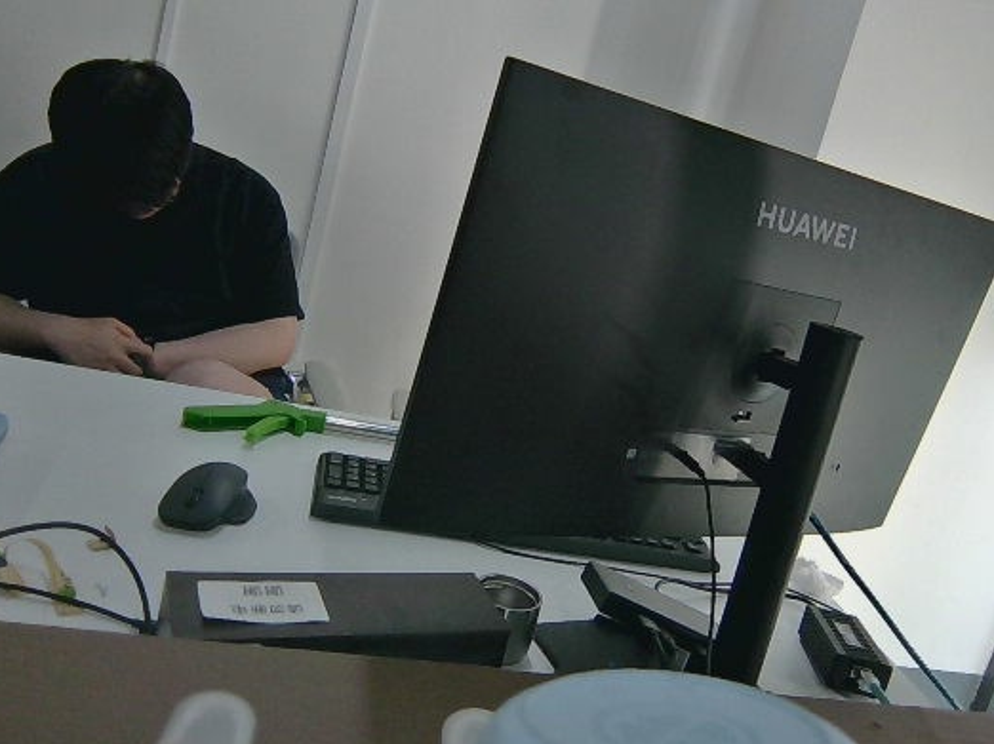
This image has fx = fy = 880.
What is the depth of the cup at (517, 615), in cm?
69.7
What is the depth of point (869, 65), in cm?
180.1
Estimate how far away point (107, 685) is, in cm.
42.3
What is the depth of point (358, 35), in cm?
217.9
